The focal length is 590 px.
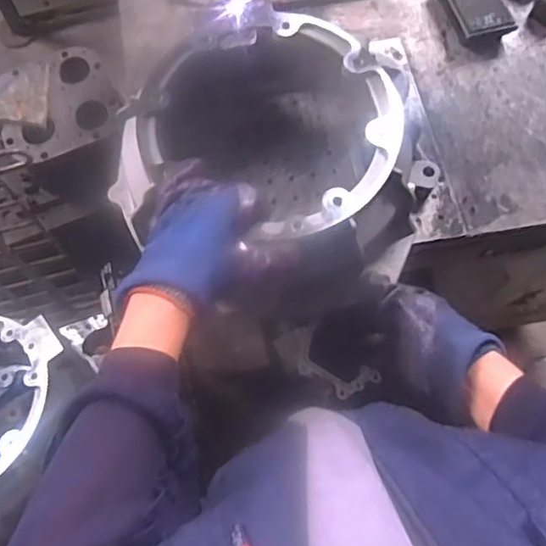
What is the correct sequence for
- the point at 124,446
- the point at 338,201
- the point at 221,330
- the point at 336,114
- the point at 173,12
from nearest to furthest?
the point at 124,446 < the point at 338,201 < the point at 336,114 < the point at 173,12 < the point at 221,330

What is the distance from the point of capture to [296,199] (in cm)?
64.8

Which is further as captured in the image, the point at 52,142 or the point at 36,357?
the point at 52,142

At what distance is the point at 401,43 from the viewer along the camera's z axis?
72.5 centimetres

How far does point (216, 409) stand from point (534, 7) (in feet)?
2.826

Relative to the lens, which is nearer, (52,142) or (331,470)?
(331,470)

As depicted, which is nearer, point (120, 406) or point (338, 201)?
point (120, 406)

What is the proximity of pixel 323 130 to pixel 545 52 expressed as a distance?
30.8cm

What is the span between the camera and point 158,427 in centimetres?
38.5

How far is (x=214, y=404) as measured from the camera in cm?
118.6

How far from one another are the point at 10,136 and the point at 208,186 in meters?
0.693

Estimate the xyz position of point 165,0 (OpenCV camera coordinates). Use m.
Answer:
(-0.141, -0.359, 0.740)

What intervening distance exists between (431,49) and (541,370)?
92.3 centimetres

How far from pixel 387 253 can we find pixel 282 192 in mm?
133

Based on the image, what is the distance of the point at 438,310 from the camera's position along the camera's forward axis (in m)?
0.544

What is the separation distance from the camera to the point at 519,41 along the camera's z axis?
741 mm

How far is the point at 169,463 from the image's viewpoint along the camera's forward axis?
384mm

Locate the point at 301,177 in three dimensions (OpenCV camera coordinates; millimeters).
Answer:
(30, -107, 656)

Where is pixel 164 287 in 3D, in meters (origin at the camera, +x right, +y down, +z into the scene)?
(-0.081, 0.010, 0.437)

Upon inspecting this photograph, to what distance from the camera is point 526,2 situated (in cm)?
77.4

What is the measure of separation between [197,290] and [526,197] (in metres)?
0.410

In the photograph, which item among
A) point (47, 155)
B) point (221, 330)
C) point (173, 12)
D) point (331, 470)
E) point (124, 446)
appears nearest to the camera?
point (331, 470)

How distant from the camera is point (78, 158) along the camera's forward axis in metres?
1.160
